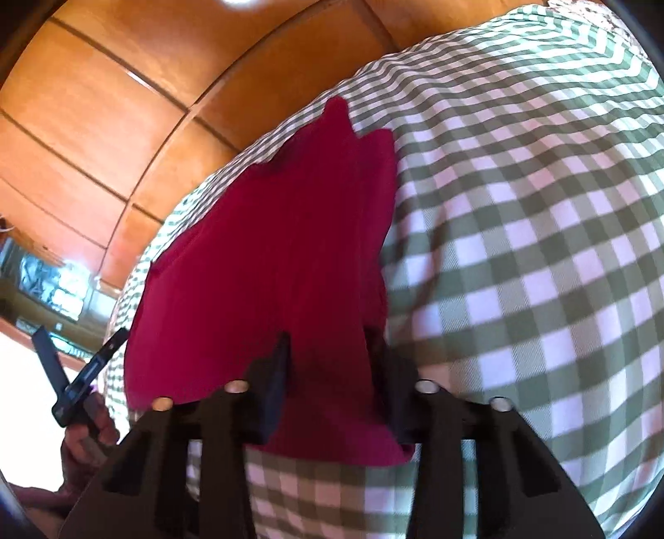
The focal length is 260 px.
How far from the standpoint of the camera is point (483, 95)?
0.154 metres

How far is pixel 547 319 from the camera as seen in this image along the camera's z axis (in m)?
0.080

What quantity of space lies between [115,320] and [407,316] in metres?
0.928

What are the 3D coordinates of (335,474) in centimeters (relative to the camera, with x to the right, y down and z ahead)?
(0.1, 10.3, 10.7)

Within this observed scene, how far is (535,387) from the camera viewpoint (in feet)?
0.241

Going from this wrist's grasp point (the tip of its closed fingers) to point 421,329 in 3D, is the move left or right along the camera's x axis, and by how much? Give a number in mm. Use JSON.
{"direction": "right", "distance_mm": 41}

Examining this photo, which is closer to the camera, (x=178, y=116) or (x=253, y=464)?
(x=253, y=464)

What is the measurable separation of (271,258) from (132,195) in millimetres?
714

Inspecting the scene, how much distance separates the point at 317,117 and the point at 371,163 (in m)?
0.178

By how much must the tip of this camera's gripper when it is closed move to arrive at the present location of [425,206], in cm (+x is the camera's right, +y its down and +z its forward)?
(5.5, -8.0, 1.3)

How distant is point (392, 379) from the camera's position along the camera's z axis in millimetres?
81

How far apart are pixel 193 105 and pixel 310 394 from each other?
571 mm

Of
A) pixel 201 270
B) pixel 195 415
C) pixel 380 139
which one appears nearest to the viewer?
pixel 195 415

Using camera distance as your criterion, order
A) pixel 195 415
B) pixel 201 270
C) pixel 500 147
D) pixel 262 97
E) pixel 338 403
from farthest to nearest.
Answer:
pixel 262 97
pixel 201 270
pixel 500 147
pixel 338 403
pixel 195 415

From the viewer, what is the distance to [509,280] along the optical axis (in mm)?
98

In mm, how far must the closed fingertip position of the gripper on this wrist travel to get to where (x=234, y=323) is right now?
80

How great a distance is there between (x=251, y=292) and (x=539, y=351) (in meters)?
0.171

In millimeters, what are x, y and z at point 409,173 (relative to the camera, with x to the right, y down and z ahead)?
(53, -73, 162)

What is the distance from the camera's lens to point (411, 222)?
143 mm

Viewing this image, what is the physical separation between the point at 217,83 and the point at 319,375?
20.96 inches

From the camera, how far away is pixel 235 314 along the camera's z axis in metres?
0.171

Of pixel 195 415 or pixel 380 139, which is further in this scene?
pixel 380 139

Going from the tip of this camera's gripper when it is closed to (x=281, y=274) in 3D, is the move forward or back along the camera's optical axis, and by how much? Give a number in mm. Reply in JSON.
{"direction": "forward", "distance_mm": 33}

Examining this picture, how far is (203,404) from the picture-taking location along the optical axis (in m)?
0.068

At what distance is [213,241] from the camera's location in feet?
0.744

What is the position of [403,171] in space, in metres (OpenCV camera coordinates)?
(0.050, -0.076, 0.166)

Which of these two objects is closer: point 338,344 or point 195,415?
point 195,415
